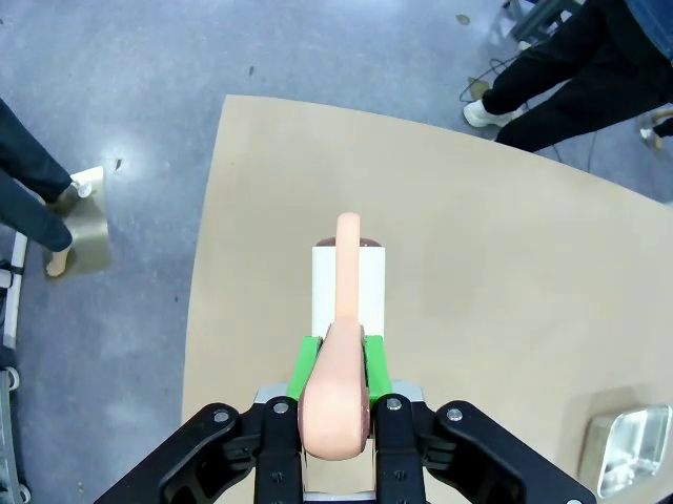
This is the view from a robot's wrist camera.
Q1. Which is nearer to the camera, would you say: the spot at x=298, y=42 or the spot at x=538, y=406?
A1. The spot at x=538, y=406.

Q2. How far from the camera would you say the spot at x=161, y=30 is?
A2. 51.4 inches.

Q3. Does the camera see the spot at x=653, y=303 at a greater distance than the spot at x=56, y=460? Reply YES or NO.
A3. NO.

Q4. Compute the depth of the spot at x=480, y=352 in camera coordinates.
A4. 16.2 inches.

Q5. What is the distance between the camera and the spot at x=83, y=209?
A5. 45.5 inches.

